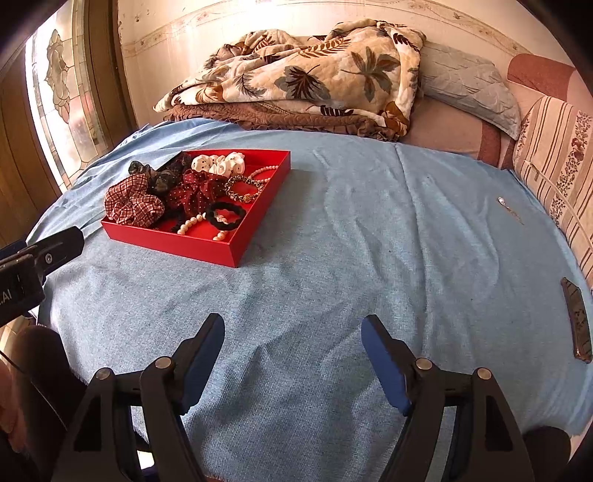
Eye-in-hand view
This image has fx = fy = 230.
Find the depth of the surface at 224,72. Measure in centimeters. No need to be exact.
53 cm
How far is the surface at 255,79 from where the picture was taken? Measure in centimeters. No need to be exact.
48 cm
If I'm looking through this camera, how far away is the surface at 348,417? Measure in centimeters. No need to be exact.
13 cm
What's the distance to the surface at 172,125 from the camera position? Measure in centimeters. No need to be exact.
58 cm
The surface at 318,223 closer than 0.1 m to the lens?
no
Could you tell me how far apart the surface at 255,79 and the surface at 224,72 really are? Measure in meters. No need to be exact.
0.16 m
